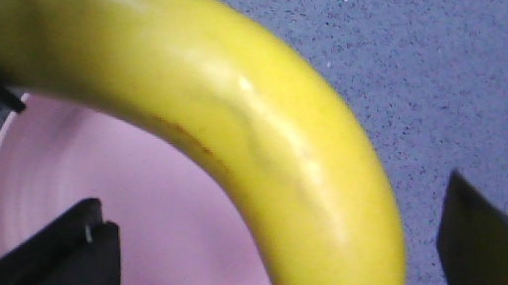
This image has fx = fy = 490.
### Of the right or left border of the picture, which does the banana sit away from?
Right

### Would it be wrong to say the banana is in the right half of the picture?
Yes

